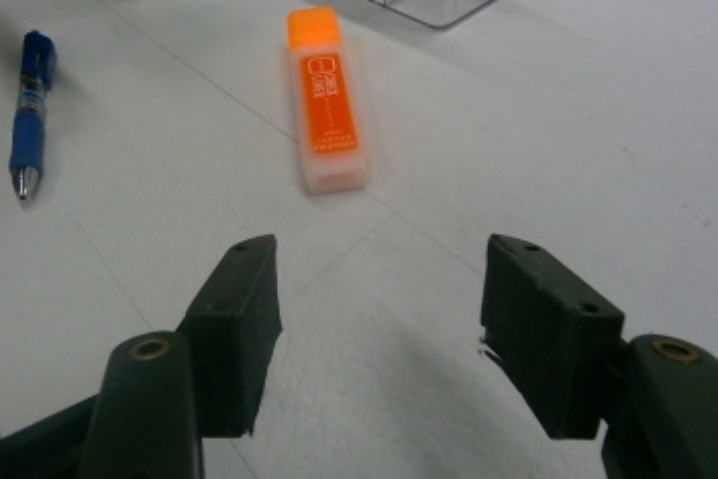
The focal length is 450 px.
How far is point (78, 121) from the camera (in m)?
0.222
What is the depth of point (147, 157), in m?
0.200
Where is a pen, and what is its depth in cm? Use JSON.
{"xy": [37, 49], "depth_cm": 24.8}
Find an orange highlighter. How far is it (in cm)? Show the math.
Location: (331, 143)
Endpoints: (297, 103), (351, 95)
Size in the image = √((351 − 297)² + (103 − 95)²) = 55 px
Physical size ≈ 2.3 cm
Depth = focal length × physical size / size in the image = 450 × 2.3 / 55 = 18.8 cm
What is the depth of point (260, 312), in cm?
8.4
